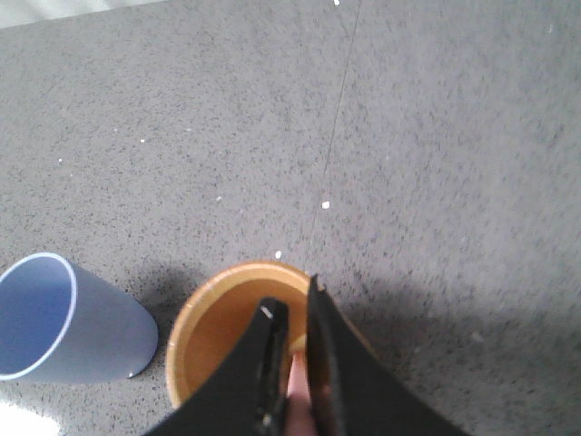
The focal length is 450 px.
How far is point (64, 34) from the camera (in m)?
0.625
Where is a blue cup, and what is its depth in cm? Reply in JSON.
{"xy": [71, 329], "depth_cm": 26.0}
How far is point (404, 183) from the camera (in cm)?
34.9
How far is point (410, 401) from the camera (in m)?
0.069
